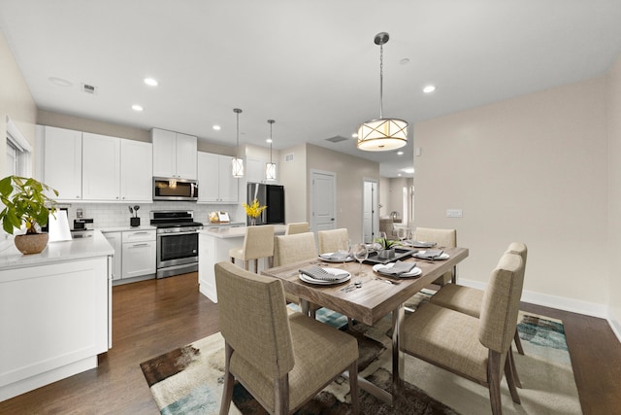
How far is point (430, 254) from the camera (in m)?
2.000
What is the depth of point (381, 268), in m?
1.594
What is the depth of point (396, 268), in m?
1.570
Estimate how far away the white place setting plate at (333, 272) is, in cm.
142.5
